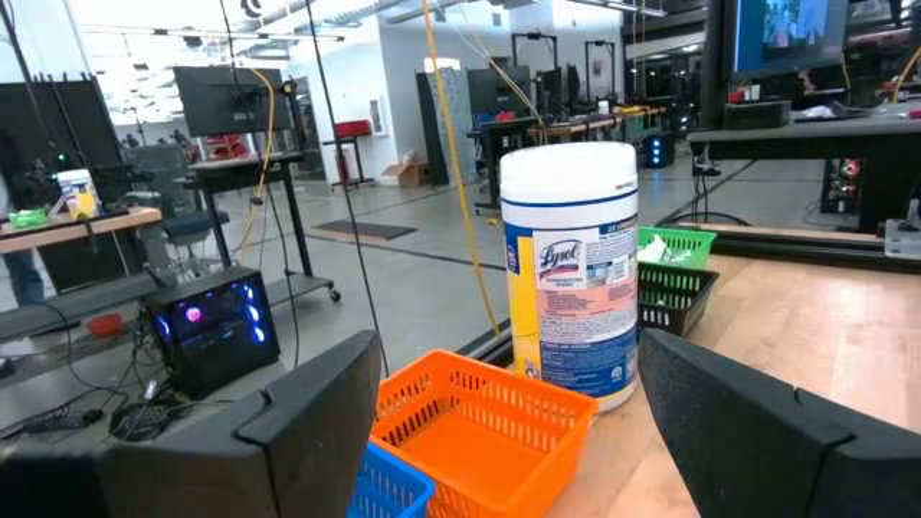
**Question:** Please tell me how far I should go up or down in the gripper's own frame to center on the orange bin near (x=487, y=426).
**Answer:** 19.7 cm down.

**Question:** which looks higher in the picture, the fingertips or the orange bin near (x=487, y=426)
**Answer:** The fingertips.

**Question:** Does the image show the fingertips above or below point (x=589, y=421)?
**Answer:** Above.

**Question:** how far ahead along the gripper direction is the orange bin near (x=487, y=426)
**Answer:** 21.2 cm.

